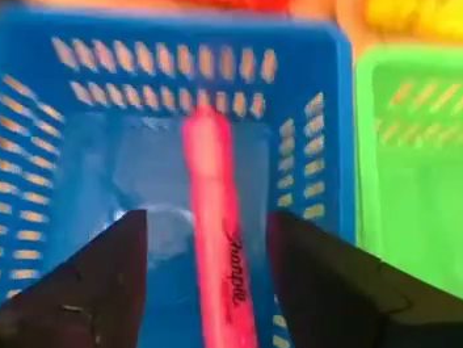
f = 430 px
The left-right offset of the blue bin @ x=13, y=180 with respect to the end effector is 6.6 centimetres left.
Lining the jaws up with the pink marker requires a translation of 0.4 centimetres right and 2.1 centimetres down.
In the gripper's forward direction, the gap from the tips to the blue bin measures 4.0 centimetres.
